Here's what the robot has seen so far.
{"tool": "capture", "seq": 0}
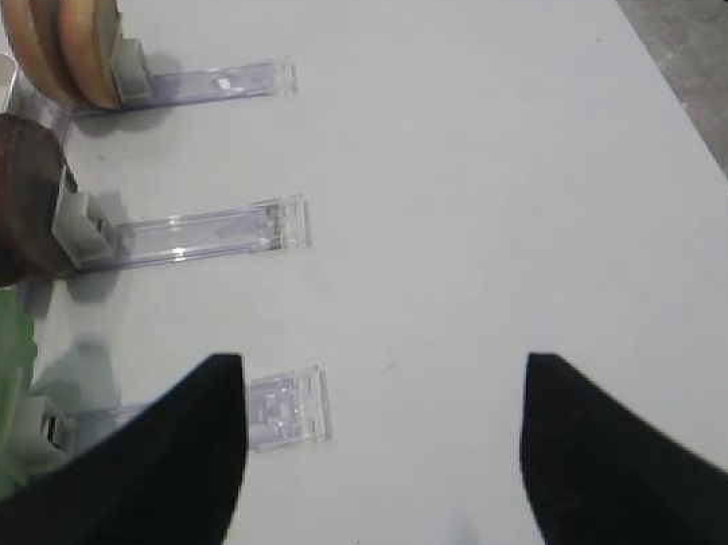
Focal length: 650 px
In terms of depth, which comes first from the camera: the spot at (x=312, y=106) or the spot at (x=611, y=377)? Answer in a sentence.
I'd say the spot at (x=611, y=377).
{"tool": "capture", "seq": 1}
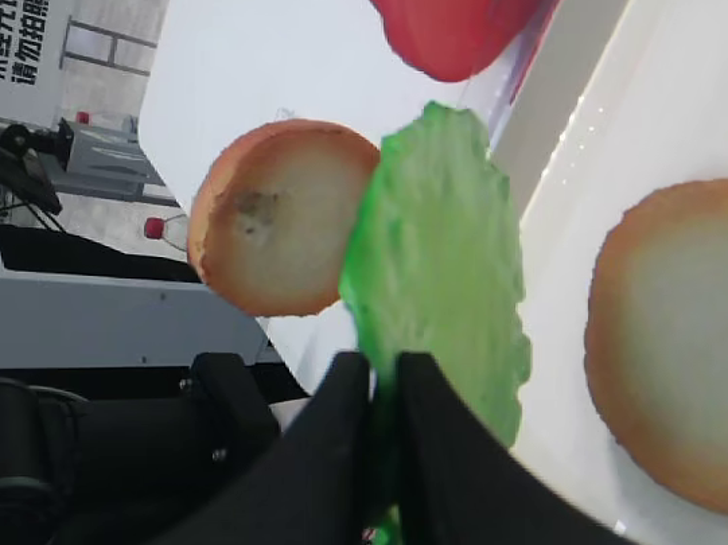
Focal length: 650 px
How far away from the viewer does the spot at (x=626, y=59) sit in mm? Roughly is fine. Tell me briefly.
Roughly 234 mm.
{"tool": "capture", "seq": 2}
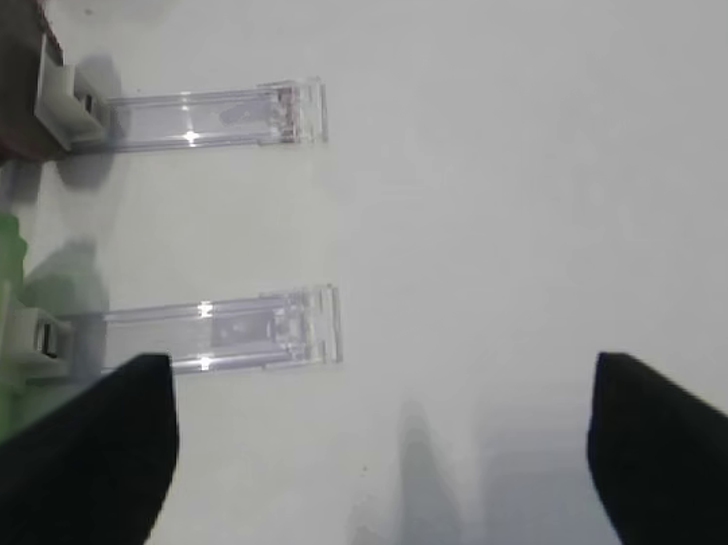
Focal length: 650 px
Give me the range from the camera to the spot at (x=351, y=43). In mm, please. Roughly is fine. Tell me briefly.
385 mm.
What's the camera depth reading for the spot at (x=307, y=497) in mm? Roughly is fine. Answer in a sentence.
I'd estimate 297 mm.
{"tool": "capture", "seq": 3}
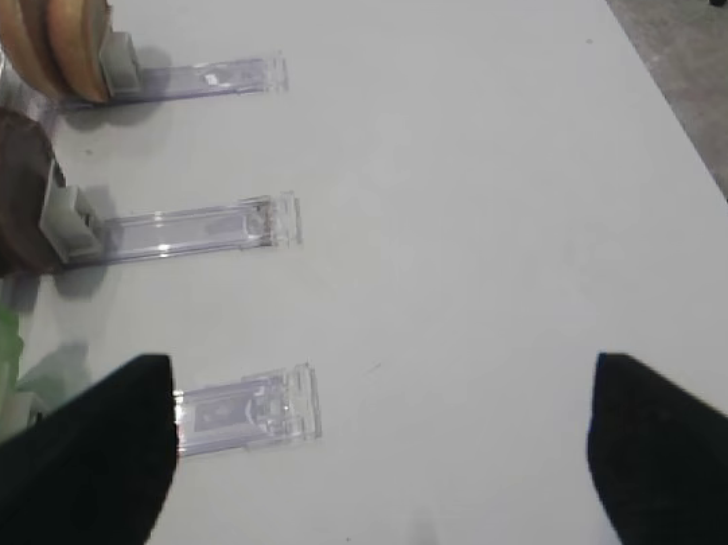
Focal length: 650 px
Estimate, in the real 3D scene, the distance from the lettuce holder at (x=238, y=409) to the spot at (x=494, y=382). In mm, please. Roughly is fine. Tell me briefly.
Approximately 134 mm.
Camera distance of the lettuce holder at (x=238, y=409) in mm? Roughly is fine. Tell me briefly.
About 345 mm from the camera.
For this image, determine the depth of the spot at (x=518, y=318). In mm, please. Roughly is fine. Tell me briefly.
368 mm or so.
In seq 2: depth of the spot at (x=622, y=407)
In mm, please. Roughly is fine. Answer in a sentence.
It's 107 mm away.
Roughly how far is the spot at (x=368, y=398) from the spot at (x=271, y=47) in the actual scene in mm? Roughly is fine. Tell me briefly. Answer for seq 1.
Best guess: 389 mm.
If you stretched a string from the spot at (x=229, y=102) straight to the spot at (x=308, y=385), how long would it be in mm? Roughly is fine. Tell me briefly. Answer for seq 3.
About 238 mm, straight-line.
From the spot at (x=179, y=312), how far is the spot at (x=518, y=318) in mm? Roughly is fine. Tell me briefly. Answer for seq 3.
Looks like 193 mm.
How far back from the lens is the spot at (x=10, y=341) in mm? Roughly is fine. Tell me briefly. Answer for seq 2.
Depth: 282 mm.
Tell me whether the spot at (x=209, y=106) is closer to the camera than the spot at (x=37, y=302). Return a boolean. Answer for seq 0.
False
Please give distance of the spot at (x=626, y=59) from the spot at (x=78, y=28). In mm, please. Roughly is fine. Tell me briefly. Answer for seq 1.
Around 2566 mm.
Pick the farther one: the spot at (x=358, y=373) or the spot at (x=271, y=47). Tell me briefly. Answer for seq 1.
The spot at (x=271, y=47), I'd say.
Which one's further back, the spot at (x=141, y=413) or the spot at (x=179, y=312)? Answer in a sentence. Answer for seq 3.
The spot at (x=179, y=312), it's more distant.
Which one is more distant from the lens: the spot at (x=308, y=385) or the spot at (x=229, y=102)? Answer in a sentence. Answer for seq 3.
The spot at (x=229, y=102) is further.
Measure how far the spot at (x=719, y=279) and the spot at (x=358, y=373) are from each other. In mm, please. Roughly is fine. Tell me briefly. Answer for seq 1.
Looks like 127 mm.
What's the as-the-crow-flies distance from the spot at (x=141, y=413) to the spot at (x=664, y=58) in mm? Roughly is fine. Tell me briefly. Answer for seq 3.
Around 1992 mm, point to point.
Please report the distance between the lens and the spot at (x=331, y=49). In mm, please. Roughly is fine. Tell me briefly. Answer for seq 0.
521 mm.
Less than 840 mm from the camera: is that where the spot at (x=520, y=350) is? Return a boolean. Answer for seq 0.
True
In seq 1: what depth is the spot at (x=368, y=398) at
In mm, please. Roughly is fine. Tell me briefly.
104 mm.
